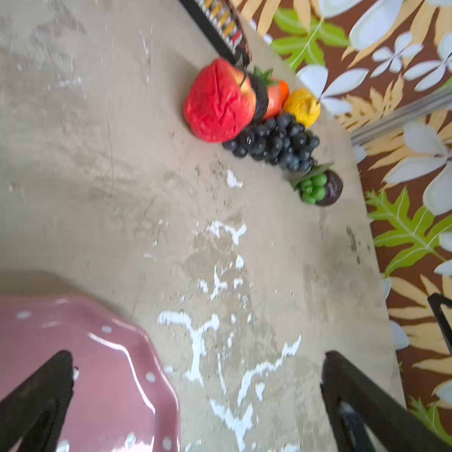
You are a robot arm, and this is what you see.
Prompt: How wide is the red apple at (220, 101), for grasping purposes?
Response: 6.9cm

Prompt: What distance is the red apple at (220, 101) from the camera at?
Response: 24.8cm

